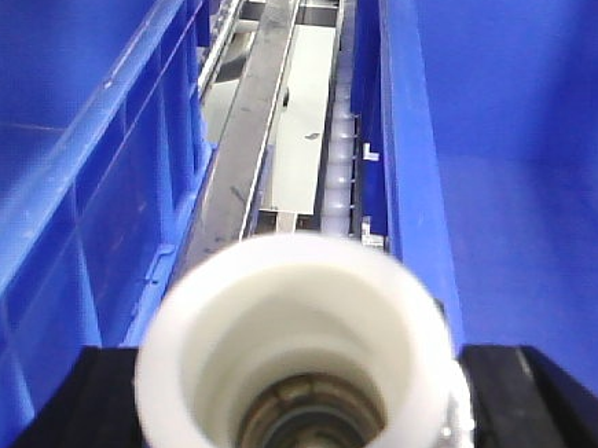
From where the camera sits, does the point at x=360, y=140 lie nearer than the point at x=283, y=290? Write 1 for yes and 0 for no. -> 0
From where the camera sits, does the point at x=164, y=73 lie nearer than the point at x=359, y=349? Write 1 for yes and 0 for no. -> 0
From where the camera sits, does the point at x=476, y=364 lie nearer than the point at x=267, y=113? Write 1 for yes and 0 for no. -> 1
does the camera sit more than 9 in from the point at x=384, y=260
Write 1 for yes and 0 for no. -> 0
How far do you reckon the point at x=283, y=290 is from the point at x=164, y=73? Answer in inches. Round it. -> Approximately 12 in
